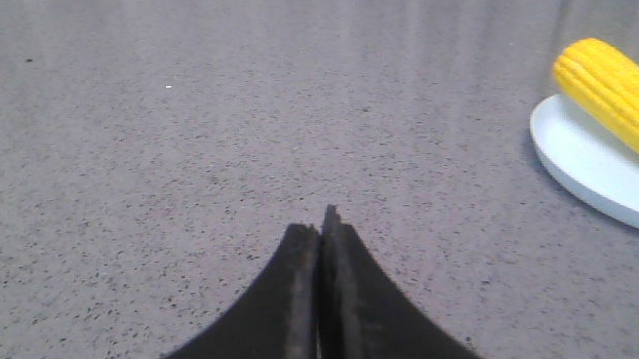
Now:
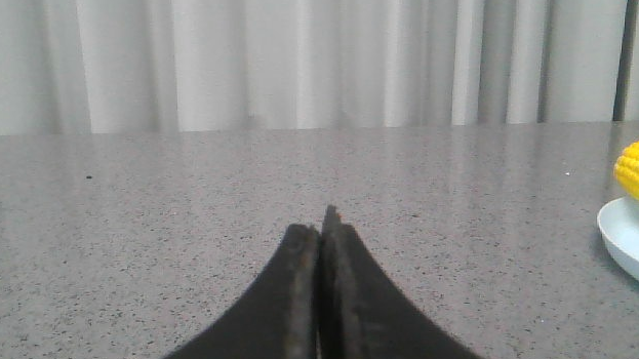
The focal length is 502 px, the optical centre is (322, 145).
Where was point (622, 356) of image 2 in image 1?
[531, 255]
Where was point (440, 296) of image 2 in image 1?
[383, 199]
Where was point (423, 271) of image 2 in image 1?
[369, 172]
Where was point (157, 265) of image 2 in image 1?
[116, 170]
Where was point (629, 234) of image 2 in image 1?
[556, 131]
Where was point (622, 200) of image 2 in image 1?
[556, 97]
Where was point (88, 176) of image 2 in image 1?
[28, 59]
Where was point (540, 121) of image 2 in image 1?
out of view
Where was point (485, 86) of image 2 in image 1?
out of view
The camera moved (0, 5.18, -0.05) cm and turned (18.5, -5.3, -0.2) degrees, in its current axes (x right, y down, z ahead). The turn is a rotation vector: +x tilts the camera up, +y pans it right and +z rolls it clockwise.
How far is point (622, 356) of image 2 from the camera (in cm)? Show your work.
Same point in image 1: (531, 255)
Lens distortion: small
With the camera's turn undone = (531, 255) rotated by (-18.5, 5.3, 0.2) degrees = (622, 457)
Disparity in y = 457 - 356 = 101 px
Pixels from centre = 457 - 145 = 312 px
Depth = (focal length * move down - pixels from centre * move ahead) / disparity = (502 * 5.18 - 312 * (-0.05)) / 101 = (2600.36 - (-15.6)) / 101 = 2615.96 / 101 = 25.9 cm
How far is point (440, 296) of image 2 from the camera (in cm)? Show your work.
Same point in image 1: (383, 199)
Lens distortion: small
With the camera's turn undone = (383, 199) rotated by (-18.5, 5.3, 0.2) degrees = (439, 378)
Disparity in y = 378 - 296 = 82 px
Pixels from centre = 378 - 145 = 233 px
Depth = (focal length * move down - pixels from centre * move ahead) / disparity = (502 * 5.18 - 233 * (-0.05)) / 82 = (2600.36 - (-11.65)) / 82 = 2612.01 / 82 = 31.9 cm
